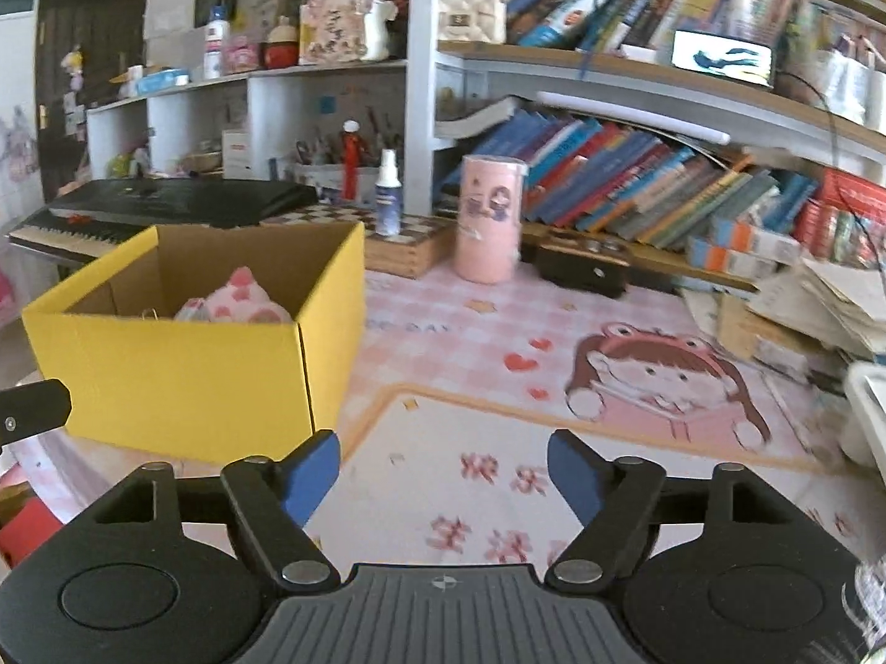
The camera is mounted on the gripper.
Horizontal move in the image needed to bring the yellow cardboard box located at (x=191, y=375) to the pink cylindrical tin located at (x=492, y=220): right.
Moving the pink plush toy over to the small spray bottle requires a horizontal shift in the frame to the right.
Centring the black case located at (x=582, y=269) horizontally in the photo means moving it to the left.
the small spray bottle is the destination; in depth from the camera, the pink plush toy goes farther
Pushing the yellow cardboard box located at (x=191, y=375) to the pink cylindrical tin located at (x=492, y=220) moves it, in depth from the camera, farther
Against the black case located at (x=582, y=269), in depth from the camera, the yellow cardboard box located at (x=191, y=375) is closer.
